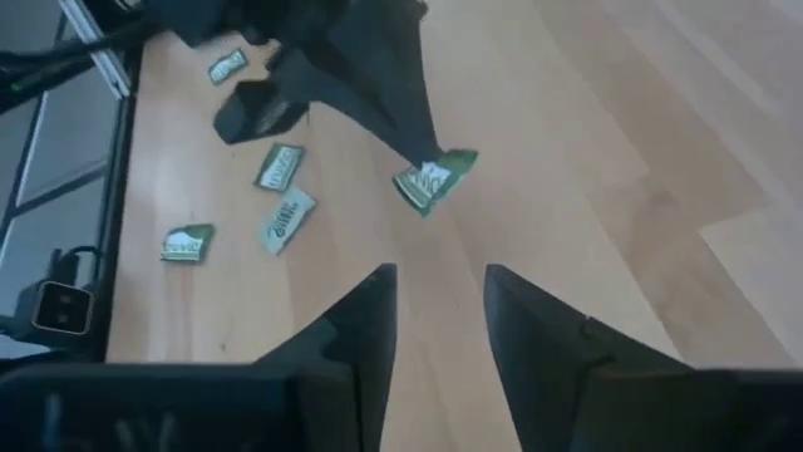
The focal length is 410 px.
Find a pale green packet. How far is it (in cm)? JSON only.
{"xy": [282, 161], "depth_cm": 39.1}
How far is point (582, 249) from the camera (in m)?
0.27
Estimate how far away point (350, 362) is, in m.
0.06
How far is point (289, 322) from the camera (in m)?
0.31
